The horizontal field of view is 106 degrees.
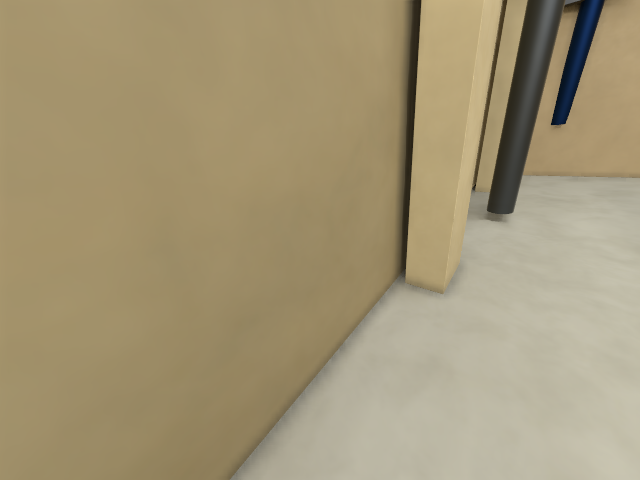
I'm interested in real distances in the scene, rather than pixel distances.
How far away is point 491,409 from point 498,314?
0.310 m

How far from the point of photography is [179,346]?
30.2 cm

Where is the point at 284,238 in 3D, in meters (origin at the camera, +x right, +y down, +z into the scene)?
(-0.061, -0.003, 0.408)

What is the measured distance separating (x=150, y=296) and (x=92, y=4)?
0.263 metres

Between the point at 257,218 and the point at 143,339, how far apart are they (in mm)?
199

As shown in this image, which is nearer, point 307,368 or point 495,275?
point 307,368

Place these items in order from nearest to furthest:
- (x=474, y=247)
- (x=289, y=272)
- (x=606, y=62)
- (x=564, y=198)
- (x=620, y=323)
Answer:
(x=289, y=272), (x=620, y=323), (x=474, y=247), (x=564, y=198), (x=606, y=62)

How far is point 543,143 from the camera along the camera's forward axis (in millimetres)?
1983

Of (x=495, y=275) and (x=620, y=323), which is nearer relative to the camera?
(x=620, y=323)

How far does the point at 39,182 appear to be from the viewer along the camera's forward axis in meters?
0.189

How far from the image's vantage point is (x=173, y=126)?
0.252m

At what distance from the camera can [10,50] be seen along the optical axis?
0.549ft

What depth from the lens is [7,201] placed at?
0.586 feet

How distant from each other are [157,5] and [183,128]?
105mm

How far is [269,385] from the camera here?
451 mm

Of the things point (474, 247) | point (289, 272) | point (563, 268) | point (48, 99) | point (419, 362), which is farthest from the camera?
point (474, 247)

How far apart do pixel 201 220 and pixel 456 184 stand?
2.107ft

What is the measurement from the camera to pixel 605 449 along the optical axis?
405 mm

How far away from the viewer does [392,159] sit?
2.226ft

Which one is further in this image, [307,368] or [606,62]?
[606,62]

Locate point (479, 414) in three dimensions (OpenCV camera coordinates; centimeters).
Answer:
(31.4, 34.3, 47.1)

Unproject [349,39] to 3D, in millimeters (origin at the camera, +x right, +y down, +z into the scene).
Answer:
(54, -369, 440)

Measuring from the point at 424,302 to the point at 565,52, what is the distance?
2336 millimetres
